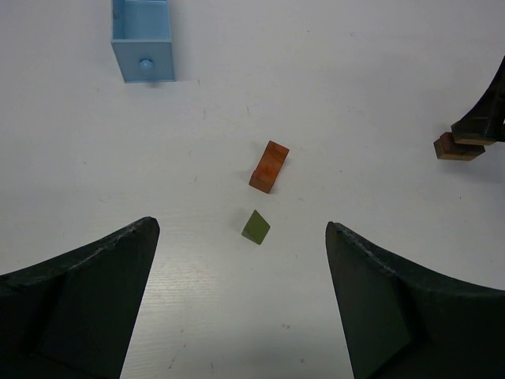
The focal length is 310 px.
(1) Would nudging the camera rightward bring the light blue rectangular box at (140, 41) closer to the middle of the view? Format: JSON
Solution: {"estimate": "no"}
(2) If you swept your gaze across the photo from one side edge to the other, which edge, left or right, should you start from to reach the light blue rectangular box at (140, 41) as early as possible? Format: JSON
Solution: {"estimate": "left"}
